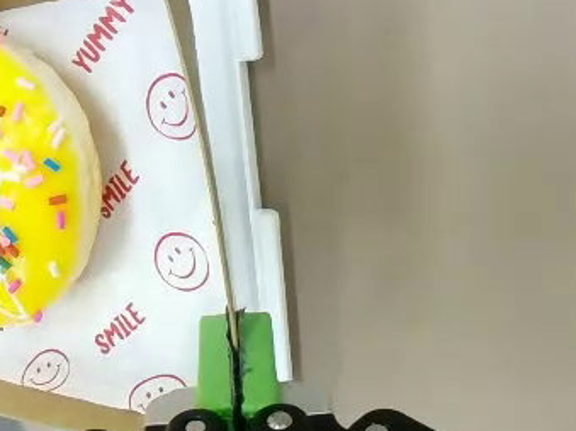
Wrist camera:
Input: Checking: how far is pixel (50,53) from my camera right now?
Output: Its depth is about 0.157 m.
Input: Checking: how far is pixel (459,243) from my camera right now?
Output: Its depth is about 0.388 m.
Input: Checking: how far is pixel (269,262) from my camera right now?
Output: Its depth is about 0.408 m.
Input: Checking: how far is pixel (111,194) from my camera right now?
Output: Its depth is about 0.166 m.
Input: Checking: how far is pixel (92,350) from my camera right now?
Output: Its depth is about 0.181 m.
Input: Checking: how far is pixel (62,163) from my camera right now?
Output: Its depth is about 0.146 m.
